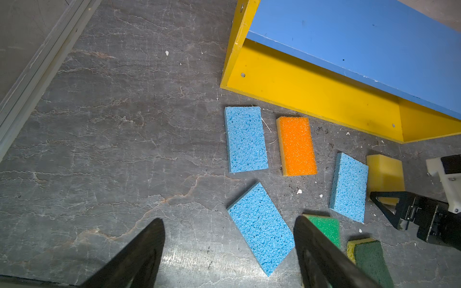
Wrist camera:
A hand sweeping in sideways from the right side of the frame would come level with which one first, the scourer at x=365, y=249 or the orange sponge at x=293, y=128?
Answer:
The scourer
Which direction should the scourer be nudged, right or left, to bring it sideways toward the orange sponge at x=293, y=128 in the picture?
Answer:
Left
